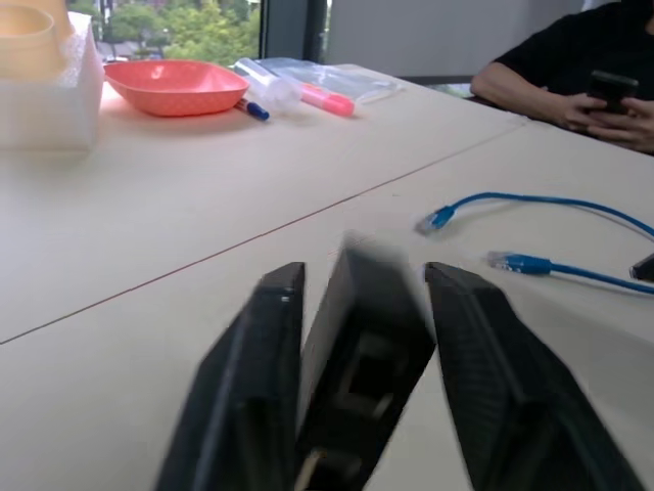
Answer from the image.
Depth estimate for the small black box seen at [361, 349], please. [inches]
approximately 2.8 inches
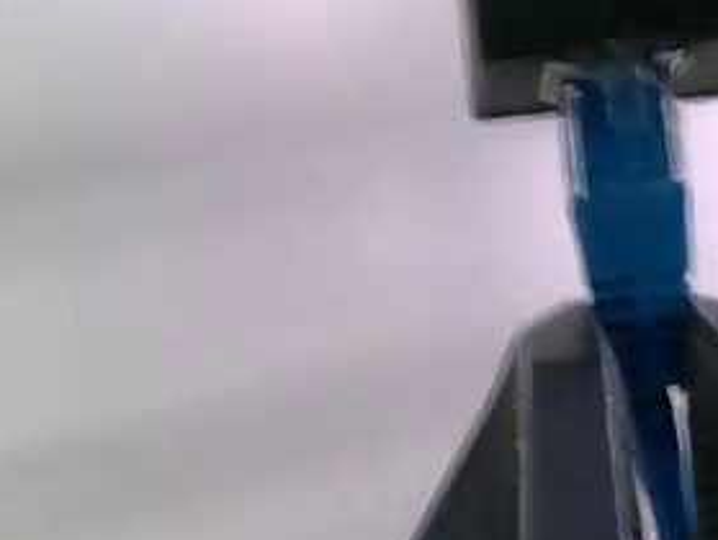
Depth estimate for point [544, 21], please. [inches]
approximately 3.4 inches
